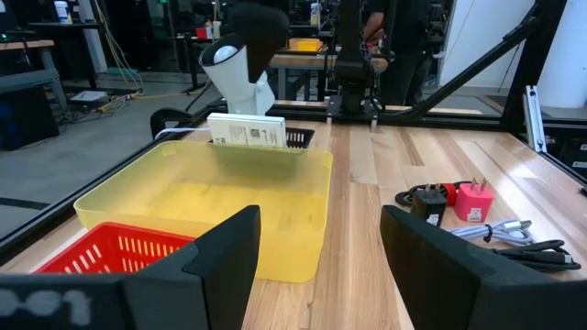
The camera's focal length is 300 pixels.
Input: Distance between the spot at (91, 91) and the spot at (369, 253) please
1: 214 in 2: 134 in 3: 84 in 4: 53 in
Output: 1
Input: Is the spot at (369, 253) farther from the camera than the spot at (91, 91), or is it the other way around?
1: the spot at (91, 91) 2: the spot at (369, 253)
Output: 1
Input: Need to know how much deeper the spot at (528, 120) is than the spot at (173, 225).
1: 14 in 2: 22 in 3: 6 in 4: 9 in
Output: 1
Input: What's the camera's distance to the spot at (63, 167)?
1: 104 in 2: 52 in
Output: 1
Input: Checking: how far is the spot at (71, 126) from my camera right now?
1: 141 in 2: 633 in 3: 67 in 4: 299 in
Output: 1
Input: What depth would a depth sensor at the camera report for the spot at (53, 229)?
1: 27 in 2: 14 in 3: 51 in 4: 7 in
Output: 2
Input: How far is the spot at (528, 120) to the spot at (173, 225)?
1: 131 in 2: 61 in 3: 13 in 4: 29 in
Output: 4
